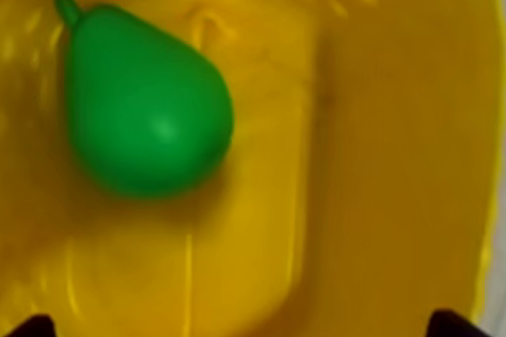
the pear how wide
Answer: 62 millimetres
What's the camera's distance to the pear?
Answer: 187 millimetres
